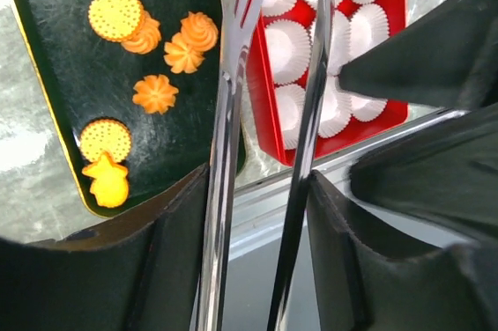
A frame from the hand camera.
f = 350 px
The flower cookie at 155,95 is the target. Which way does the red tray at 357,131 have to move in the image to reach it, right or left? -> Left.
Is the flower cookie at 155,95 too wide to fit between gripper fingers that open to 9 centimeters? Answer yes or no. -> No.
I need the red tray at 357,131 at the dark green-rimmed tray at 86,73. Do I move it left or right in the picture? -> Left.
